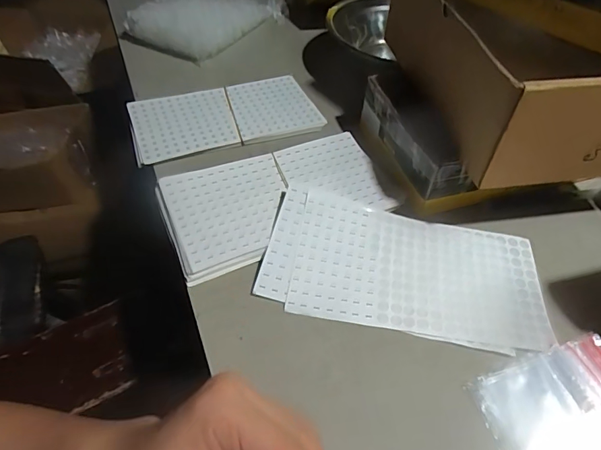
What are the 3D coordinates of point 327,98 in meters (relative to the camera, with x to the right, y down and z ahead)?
(0.039, -0.184, 0.611)

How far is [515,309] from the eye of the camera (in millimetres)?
384

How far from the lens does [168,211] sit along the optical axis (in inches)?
17.05

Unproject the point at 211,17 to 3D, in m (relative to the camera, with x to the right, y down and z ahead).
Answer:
(-0.149, -0.349, 0.704)

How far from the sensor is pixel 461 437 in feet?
1.01

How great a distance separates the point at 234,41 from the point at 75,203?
0.57 m

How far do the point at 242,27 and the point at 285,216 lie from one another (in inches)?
18.67

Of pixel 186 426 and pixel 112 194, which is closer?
pixel 186 426

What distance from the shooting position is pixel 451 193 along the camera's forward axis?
1.477 feet

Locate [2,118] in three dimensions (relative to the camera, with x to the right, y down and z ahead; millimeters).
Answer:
(-830, -297, 1169)

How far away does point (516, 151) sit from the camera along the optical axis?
351 mm

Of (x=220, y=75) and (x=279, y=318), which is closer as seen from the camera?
(x=279, y=318)

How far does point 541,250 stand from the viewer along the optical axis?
1.432 feet

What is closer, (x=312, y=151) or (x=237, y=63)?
(x=312, y=151)

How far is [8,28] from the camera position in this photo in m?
1.30

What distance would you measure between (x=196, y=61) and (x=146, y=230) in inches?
20.27

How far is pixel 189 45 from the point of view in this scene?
2.245 ft

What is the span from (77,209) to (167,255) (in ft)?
0.78

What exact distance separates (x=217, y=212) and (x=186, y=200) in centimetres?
3.9

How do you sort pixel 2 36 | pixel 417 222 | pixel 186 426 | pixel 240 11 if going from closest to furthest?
1. pixel 186 426
2. pixel 417 222
3. pixel 240 11
4. pixel 2 36

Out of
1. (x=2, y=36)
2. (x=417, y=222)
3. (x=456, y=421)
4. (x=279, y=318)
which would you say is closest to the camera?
(x=456, y=421)

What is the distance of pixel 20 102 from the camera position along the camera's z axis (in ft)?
4.04

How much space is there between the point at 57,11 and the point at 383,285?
1.52m
